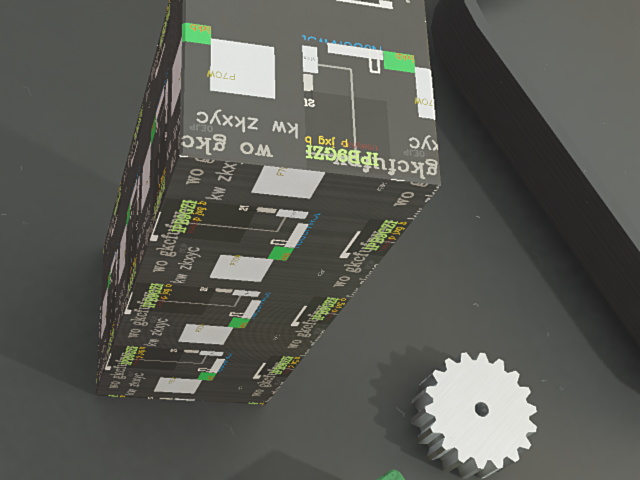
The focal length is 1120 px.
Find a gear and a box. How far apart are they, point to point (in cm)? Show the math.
Gear: pixel (473, 416), depth ≈ 47.9 cm
Box: pixel (261, 189), depth ≈ 30.0 cm
Offset across the image ≈ 12.0 cm
Depth offset = 47.9 − 30.0 = 17.9 cm
Straight-line distance = √(offset across the image² + depth offset²) = √(12.0² + 17.9²) = 21.6 cm
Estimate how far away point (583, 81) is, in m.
0.599
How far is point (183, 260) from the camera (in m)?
0.339
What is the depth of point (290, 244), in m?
0.332
